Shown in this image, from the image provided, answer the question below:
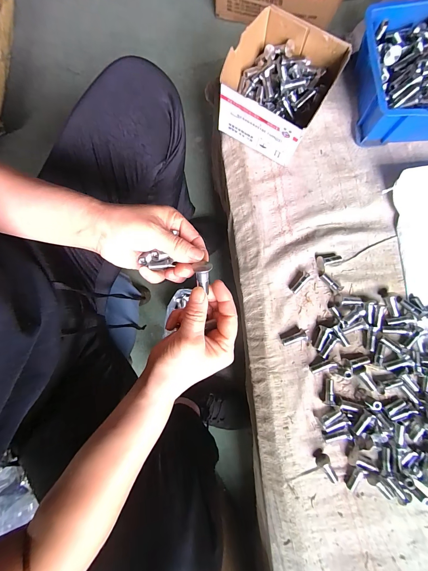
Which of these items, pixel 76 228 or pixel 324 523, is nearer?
pixel 76 228

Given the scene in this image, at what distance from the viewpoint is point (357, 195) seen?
406 mm

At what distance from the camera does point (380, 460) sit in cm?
35.8

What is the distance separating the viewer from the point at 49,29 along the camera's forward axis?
2.679 feet

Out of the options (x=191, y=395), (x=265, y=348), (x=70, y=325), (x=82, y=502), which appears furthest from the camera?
(x=191, y=395)

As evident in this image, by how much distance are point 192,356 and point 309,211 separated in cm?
30.4

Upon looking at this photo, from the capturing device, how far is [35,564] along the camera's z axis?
204mm

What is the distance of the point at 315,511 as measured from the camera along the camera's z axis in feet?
1.15

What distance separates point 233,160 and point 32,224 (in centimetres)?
30.7

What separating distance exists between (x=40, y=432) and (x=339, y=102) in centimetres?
66.8

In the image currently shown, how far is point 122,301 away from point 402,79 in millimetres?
572

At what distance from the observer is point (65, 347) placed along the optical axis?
1.081 ft

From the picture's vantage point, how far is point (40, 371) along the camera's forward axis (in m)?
0.28

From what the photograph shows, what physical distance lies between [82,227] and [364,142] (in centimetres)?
44.6

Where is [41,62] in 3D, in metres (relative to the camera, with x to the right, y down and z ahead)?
(-0.534, -0.692, 0.785)

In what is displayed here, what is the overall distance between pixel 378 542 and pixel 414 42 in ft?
2.31

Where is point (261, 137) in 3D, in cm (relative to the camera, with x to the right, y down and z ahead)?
(7.1, -22.2, 38.0)

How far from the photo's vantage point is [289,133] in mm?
344

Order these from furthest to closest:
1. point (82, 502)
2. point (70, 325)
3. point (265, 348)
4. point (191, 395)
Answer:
1. point (191, 395)
2. point (265, 348)
3. point (70, 325)
4. point (82, 502)

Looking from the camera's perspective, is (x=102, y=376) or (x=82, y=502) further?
(x=102, y=376)

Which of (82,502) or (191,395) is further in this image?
(191,395)

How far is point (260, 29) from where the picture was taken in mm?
371

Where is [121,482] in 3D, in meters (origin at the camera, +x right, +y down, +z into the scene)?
(-0.086, 0.183, 0.235)
